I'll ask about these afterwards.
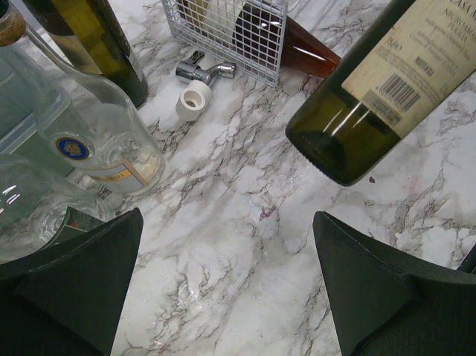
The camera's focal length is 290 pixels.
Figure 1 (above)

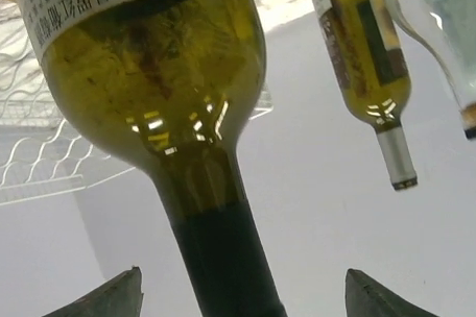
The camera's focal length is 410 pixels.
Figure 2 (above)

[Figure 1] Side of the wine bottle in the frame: right.
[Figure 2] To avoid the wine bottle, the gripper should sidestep left.
